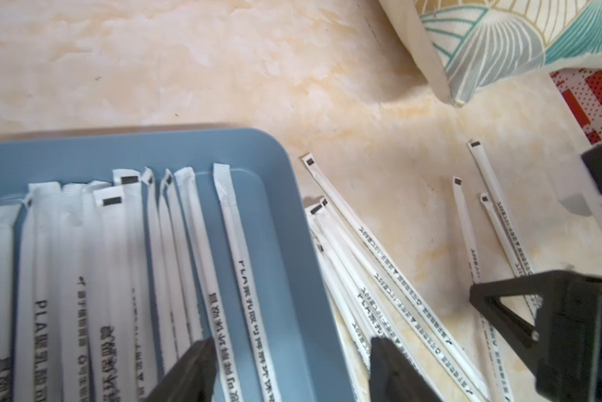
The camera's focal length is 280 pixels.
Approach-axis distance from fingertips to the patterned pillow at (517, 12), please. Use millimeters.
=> Approx. 169 millimeters.
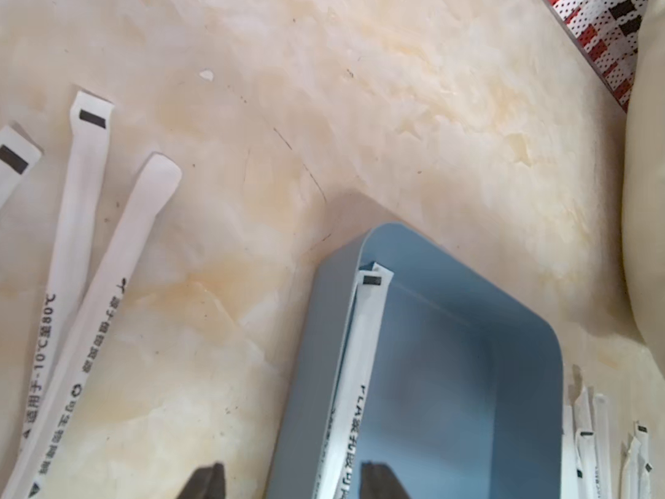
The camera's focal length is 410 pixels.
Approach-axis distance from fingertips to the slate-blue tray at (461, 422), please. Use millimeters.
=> Approx. 125 millimeters.
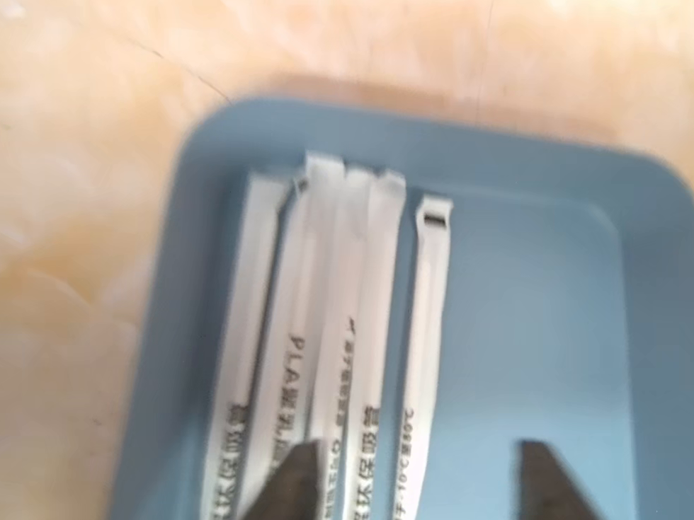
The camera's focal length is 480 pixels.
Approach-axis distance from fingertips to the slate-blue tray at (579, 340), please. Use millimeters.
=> Approx. 89 millimeters.
